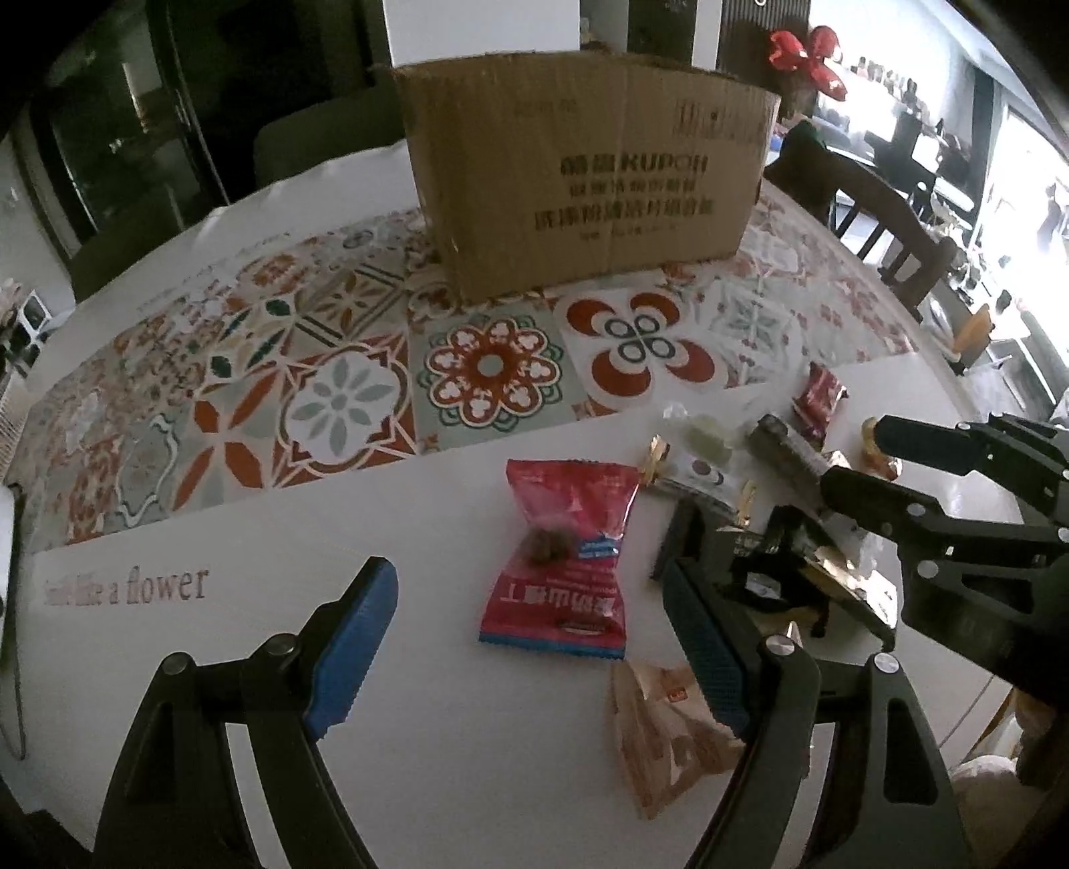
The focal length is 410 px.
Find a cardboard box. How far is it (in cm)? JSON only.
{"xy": [562, 167], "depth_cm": 17.9}
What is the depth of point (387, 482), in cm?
19.0
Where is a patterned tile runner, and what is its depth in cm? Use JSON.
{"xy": [335, 357], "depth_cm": 23.4}
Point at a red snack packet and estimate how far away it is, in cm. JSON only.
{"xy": [566, 605], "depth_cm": 14.7}
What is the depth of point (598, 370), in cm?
21.9
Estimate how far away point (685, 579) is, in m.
0.098
